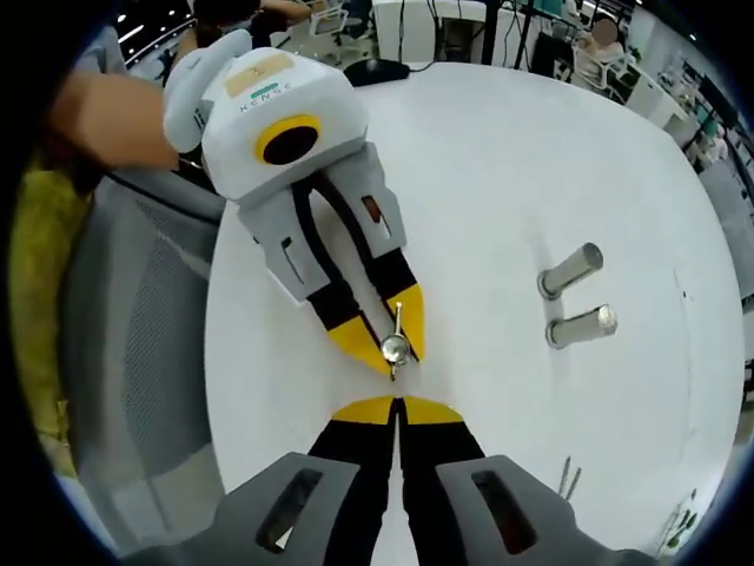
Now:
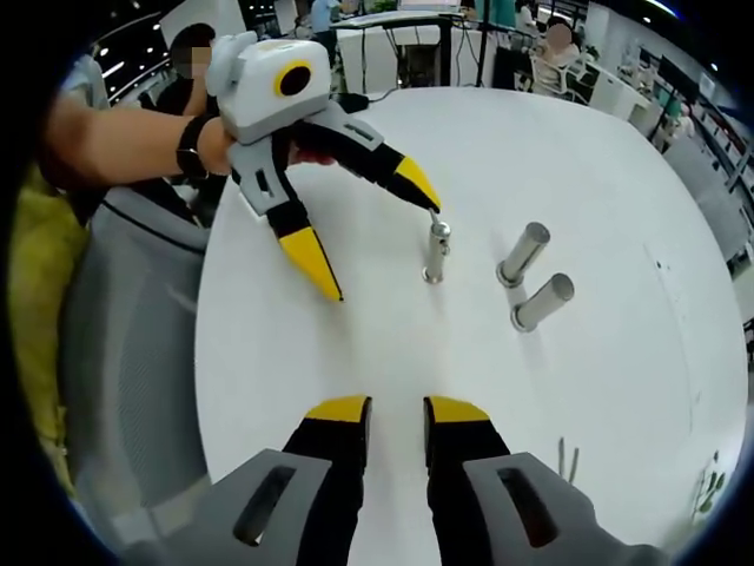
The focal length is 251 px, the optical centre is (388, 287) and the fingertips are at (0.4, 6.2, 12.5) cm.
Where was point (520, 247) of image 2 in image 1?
[570, 266]
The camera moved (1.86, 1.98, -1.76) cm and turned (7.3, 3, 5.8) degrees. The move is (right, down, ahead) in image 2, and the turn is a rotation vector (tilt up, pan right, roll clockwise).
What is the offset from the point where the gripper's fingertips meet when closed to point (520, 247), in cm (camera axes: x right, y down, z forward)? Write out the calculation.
Match in image 1: (570, 266)
Lens distortion: too large to triangulate
Estimated depth ≈ 16.2 cm
Right of the camera ≈ 9.5 cm
Down from the camera ≈ -2.9 cm
Offset = (right, down, depth) − fingertips = (9.5, -2.9, 16.2) − (0.4, 6.2, 12.5) = (9.1, -9.1, 3.7) cm
Between the fingers? no
